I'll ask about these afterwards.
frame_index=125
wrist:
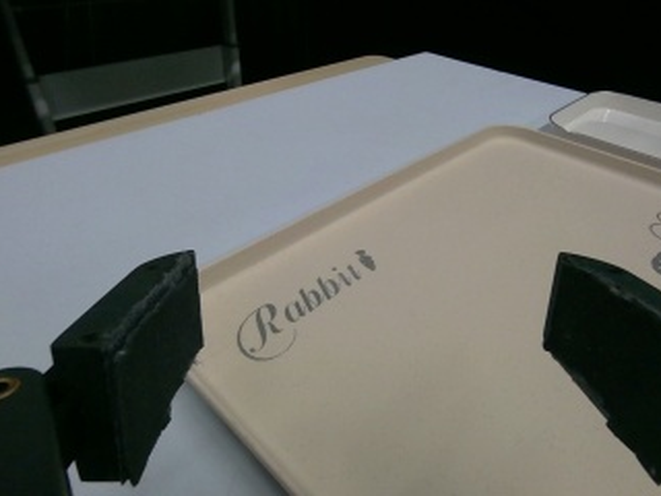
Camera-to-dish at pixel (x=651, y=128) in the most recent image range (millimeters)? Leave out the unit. 465
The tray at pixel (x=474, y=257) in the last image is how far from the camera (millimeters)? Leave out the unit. 285
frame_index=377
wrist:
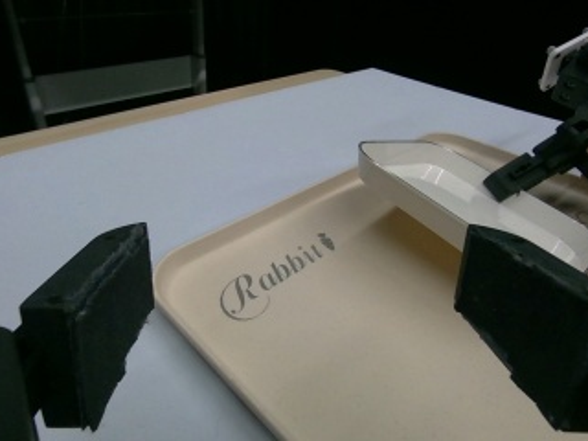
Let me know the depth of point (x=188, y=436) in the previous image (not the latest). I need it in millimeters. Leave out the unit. 190
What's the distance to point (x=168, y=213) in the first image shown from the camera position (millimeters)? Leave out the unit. 319
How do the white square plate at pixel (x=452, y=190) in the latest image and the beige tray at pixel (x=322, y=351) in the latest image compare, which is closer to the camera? beige tray
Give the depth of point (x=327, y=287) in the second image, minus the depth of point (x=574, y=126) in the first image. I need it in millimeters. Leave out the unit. -209
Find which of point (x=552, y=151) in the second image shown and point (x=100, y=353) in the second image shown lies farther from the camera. point (x=552, y=151) in the second image shown
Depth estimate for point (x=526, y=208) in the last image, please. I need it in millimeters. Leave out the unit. 332
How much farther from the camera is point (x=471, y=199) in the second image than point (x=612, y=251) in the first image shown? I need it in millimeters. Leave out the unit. 56
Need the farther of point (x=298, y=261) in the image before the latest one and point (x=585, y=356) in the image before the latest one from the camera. point (x=298, y=261) in the image before the latest one
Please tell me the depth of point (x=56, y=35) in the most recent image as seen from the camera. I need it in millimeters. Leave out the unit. 1525
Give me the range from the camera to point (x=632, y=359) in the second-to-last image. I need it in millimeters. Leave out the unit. 75
